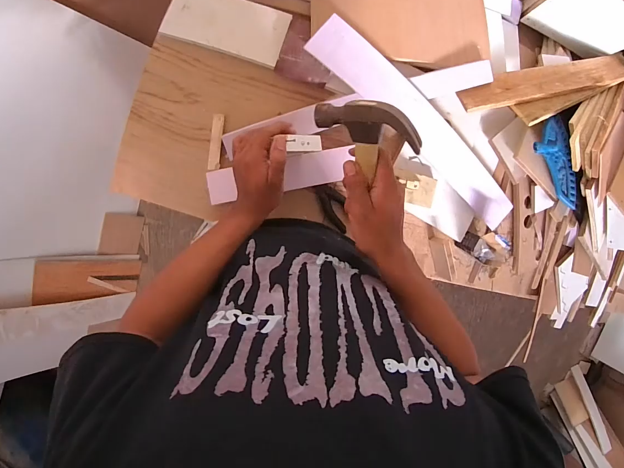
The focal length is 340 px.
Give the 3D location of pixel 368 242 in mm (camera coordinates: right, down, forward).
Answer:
(67, 11, 405)

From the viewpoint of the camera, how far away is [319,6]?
52.6 cm

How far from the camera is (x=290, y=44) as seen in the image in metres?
0.543

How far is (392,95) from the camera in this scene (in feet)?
1.857

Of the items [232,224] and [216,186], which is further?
[216,186]

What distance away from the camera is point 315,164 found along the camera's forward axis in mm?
613

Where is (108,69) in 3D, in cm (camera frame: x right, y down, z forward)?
(-70.6, -55.5, 91.6)

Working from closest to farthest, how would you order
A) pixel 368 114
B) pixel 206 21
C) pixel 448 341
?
pixel 368 114 < pixel 448 341 < pixel 206 21

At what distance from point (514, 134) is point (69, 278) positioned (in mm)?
1464

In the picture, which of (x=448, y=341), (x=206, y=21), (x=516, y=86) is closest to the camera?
(x=448, y=341)

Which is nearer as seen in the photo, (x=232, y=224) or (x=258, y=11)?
(x=232, y=224)

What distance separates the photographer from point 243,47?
549 mm

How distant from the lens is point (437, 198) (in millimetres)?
690

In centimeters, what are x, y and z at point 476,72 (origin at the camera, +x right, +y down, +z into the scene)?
(34.7, -31.8, 57.9)

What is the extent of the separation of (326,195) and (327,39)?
0.973 ft

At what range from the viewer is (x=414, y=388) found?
0.254m

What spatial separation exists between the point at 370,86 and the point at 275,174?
0.846ft

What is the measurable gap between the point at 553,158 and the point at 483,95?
0.784ft

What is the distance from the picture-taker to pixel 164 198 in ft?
1.939

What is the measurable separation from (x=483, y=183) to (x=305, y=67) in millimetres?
460

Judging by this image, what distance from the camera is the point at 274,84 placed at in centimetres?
58.9

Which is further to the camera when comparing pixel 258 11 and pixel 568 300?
pixel 568 300

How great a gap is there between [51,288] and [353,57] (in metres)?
1.188
